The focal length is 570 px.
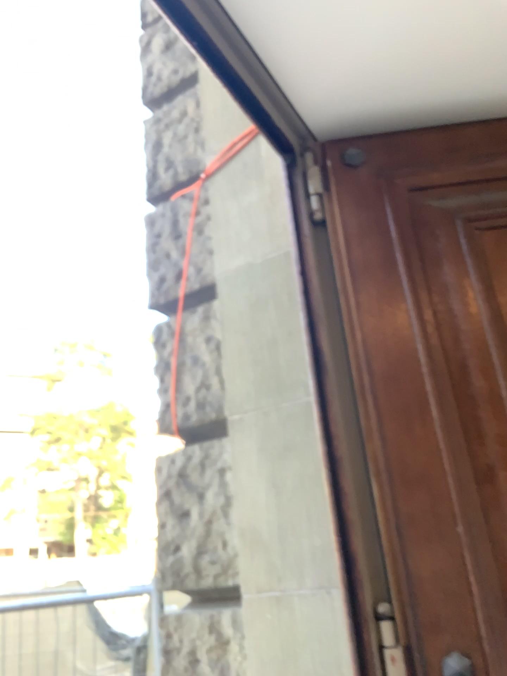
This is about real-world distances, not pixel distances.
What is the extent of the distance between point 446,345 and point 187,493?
3.21ft

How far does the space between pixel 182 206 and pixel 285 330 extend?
788 mm

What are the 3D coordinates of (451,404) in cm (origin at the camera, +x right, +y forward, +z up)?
(47, 135, -17)

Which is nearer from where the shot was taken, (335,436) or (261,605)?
(335,436)

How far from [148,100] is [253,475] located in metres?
1.78

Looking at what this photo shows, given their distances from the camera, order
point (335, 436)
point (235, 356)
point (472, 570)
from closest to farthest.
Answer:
point (472, 570), point (335, 436), point (235, 356)

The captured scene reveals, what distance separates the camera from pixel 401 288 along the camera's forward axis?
1.47 meters

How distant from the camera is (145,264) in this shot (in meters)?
2.31

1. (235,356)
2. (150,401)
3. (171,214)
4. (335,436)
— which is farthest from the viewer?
(171,214)

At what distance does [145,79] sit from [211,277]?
1.16 metres

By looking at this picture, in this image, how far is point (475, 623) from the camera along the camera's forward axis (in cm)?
119

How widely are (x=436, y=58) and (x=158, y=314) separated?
50.1 inches

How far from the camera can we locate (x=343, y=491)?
1.37 metres

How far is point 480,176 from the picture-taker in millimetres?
1566

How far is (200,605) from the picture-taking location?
183cm

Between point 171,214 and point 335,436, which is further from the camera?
point 171,214

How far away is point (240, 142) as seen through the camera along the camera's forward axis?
2100 mm

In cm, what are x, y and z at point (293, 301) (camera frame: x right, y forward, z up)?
(12, 175, 9)

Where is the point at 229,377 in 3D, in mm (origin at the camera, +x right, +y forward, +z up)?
(-72, 1838, -149)

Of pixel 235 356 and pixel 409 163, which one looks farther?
pixel 235 356

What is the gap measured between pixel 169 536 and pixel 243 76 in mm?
1422

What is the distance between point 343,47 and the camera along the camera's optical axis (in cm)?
146

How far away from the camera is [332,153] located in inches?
65.4
